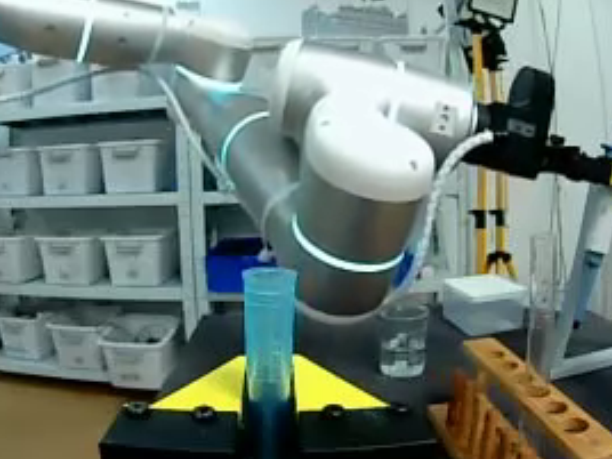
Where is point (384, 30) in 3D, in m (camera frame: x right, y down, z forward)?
(0.446, -1.080, 2.465)

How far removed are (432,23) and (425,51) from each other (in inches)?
25.71

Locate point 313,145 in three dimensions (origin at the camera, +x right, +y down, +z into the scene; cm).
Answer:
(0.6, -6.4, 36.3)

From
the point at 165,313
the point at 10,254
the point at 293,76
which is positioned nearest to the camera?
the point at 293,76

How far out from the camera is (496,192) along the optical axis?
2268 mm

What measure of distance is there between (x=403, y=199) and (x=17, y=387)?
2.38m

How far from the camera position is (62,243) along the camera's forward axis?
1.99 m

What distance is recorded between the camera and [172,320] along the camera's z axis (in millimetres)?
2242

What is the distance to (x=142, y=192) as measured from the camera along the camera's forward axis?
6.648 feet

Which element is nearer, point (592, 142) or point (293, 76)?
point (293, 76)

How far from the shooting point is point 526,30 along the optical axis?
8.176ft

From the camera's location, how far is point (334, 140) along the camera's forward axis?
355 millimetres

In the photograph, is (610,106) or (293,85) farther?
(610,106)

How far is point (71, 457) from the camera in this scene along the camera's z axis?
4.889 feet

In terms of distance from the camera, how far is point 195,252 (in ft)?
6.62

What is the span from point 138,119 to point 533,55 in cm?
228.0

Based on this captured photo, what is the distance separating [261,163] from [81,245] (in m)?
1.83
